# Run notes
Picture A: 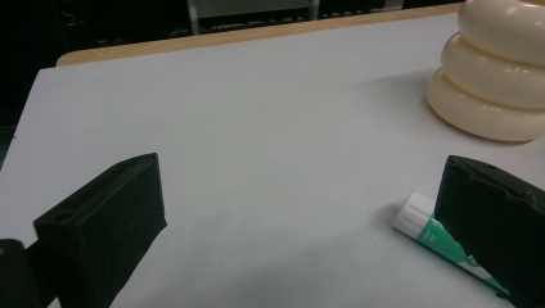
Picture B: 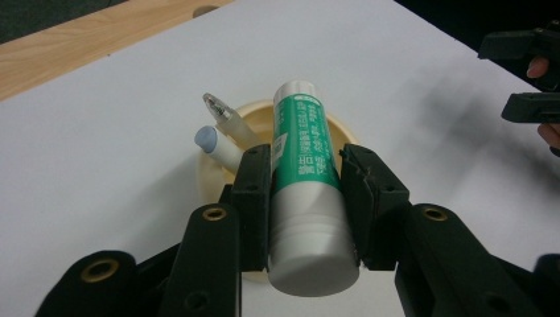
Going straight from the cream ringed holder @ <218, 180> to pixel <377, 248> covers 8.9cm.
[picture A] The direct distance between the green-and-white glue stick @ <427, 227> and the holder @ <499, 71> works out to 13.9cm.
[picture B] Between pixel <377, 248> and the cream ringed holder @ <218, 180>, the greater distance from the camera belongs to the cream ringed holder @ <218, 180>.
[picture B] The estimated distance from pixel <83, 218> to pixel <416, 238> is 23.5cm.
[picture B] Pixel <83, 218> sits 21.5cm from the camera.
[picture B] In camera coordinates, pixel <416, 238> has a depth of 6.5cm.
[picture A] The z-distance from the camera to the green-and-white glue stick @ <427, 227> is 14.8cm.
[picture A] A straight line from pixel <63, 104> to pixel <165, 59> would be 11.9cm long.
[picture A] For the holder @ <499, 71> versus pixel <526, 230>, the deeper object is the holder @ <499, 71>.
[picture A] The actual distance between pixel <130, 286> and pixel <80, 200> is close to 10.2cm.
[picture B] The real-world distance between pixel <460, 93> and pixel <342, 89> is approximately 16.7cm.
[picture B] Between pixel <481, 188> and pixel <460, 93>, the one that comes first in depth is pixel <481, 188>.
